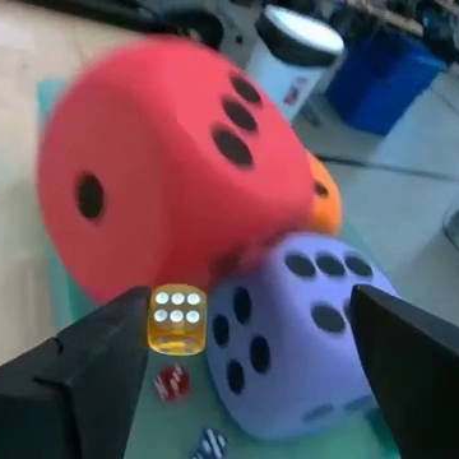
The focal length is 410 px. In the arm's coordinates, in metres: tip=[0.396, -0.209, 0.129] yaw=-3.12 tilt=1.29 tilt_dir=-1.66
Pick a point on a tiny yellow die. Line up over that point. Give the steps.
Tiny yellow die: at (177, 318)
Where the gripper would land: below the image
Gap right in the image ~ -0.017 m
Gap up in the image ~ -0.004 m
Image right, in the arm's axes = (cos(yaw), sin(yaw)) = (cos(-3.12), sin(-3.12)) = (-1.000, -0.022)
Image up, in the arm's axes = (-sin(yaw), cos(yaw)) = (0.022, -1.000)
Move = gap right * image right + gap up * image up = -0.017 * (-1.000, -0.022) + (-0.004) * (0.022, -1.000) = (0.017, 0.004) m
Goal = tip + move = (0.396, -0.209) + (0.017, 0.004) = (0.413, -0.205) m
Length of the move = sqrt(0.017**2 + 0.004**2) = 0.017 m
Lined up before the move (within 0.02 m)? 0.017 < 0.02, so yes
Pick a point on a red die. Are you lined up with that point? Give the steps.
Red die: at (163, 191)
Where the gripper would land: below the image
Gap right in the image ~ -0.028 m
Gap up in the image ~ 0.029 m
Image right, in the arm's axes = (cos(yaw), sin(yaw)) = (cos(-3.12), sin(-3.12)) = (-1.000, -0.022)
Image up, in the arm's axes = (-sin(yaw), cos(yaw)) = (0.022, -1.000)
Move = gap right * image right + gap up * image up = -0.028 * (-1.000, -0.022) + 0.029 * (0.022, -1.000) = (0.029, -0.028) m
Goal = tip + move = (0.396, -0.209) + (0.029, -0.028) = (0.425, -0.237) m
Length of the move = sqrt(0.029**2 + (-0.028)**2) = 0.040 m
Lined up (within 0.02 m)? 0.040 >= 0.02, so no
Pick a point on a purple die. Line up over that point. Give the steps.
Purple die: at (291, 324)
Where the gripper would land: below the image
Gap right in the image ~ 0.043 m
Gap up in the image ~ 0.040 m
Image right, in the arm's axes = (cos(yaw), sin(yaw)) = (cos(-3.12), sin(-3.12)) = (-1.000, -0.022)
Image up, in the arm's axes = (-sin(yaw), cos(yaw)) = (0.022, -1.000)
Move = gap right * image right + gap up * image up = 0.043 * (-1.000, -0.022) + 0.040 * (0.022, -1.000) = (-0.042, -0.041) m
Goal = tip + move = (0.396, -0.209) + (-0.042, -0.041) = (0.354, -0.250) m
Length of the move = sqrt((-0.042)**2 + (-0.041)**2) = 0.059 m
Lined up before the move (within 0.02 m)? 0.059 >= 0.02, so no
